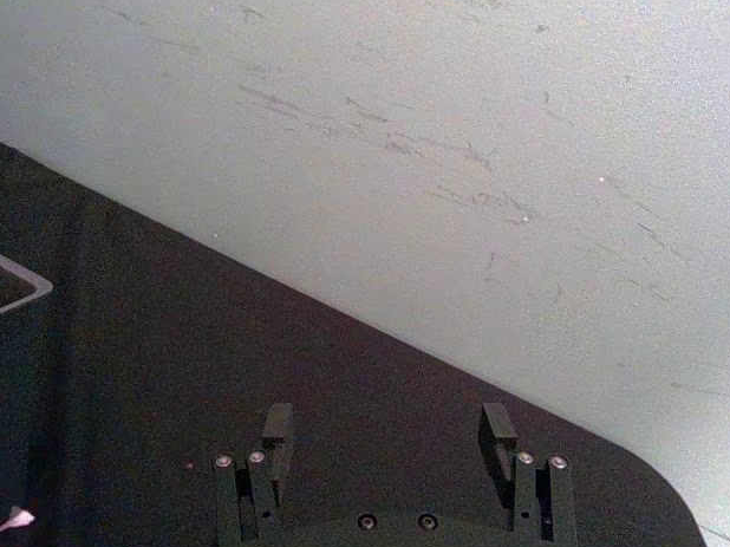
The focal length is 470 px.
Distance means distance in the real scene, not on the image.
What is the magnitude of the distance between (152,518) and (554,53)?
39.0cm

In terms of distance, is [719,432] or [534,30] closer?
[534,30]

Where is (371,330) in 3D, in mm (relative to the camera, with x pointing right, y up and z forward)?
(6, -54, 442)

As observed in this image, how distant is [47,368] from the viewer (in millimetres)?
282

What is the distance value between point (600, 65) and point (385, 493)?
1.089ft

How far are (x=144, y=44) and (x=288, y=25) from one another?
14.5 centimetres

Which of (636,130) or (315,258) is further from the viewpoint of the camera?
(315,258)

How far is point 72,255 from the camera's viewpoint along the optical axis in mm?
378

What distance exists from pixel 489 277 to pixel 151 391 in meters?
0.282

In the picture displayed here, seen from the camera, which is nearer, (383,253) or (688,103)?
(688,103)

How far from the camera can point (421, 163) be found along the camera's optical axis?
1.288ft

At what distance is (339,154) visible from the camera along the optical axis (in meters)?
0.409

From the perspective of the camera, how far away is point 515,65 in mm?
347

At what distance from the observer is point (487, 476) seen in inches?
13.32

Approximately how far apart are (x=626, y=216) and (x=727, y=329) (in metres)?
0.126

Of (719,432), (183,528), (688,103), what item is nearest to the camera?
(183,528)

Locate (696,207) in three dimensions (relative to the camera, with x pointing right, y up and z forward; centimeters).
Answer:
(25.1, 5.0, 34.8)

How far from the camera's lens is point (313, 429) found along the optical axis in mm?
318

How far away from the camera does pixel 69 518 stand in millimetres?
221

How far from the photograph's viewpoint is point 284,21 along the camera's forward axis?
381mm

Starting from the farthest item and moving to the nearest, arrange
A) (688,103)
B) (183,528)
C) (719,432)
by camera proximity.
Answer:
(719,432)
(688,103)
(183,528)

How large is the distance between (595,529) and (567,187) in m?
0.256

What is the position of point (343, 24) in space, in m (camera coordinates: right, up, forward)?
(-0.018, 0.200, 0.369)
